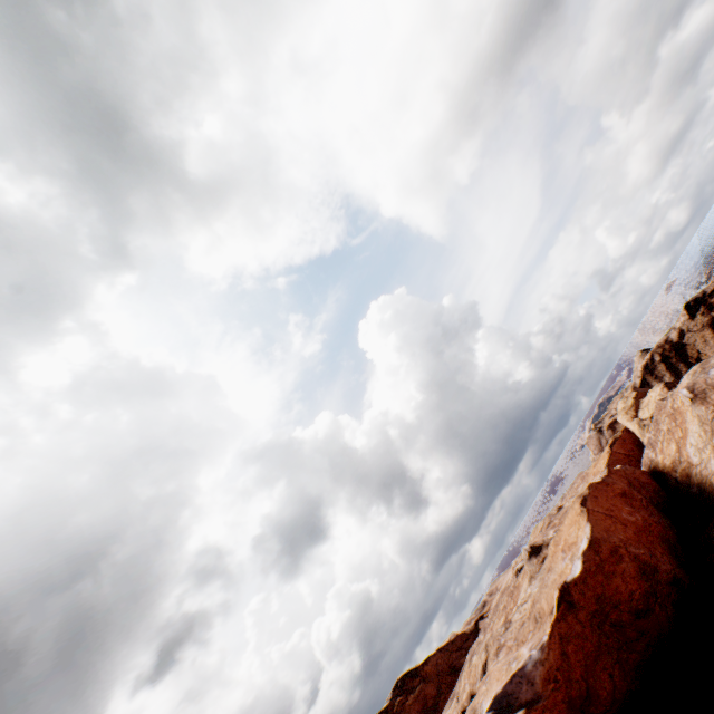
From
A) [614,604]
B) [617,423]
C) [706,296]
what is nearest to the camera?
[614,604]

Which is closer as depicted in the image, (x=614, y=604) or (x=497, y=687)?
(x=497, y=687)

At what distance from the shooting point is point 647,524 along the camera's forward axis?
31234mm

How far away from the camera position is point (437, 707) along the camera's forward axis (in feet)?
179

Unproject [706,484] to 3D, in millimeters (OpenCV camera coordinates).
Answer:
(31105, 11361, 31750)

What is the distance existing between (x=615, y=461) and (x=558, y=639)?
40261 millimetres

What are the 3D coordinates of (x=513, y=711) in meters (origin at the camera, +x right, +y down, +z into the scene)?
(9.35, 21.13, 21.30)

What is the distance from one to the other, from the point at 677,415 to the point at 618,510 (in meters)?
16.6

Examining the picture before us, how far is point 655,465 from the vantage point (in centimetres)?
4266

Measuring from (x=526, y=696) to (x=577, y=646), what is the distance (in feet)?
15.9

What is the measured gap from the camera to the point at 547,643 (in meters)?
23.0

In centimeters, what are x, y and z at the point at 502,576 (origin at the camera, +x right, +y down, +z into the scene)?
(3201, 4820, 7850)

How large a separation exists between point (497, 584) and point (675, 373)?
5486 centimetres

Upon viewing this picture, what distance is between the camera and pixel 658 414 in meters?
43.0

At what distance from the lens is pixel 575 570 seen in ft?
86.4

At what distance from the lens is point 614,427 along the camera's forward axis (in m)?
69.7

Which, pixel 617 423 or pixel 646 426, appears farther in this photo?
pixel 617 423

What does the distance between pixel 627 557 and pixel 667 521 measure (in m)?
12.8

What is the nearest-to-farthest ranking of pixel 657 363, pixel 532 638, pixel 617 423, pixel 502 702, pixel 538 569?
pixel 502 702 → pixel 532 638 → pixel 538 569 → pixel 657 363 → pixel 617 423

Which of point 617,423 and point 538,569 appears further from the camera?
point 617,423

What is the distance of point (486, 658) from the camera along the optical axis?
31062 mm

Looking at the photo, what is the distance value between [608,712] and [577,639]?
12.2 feet

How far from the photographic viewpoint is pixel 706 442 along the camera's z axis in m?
34.3
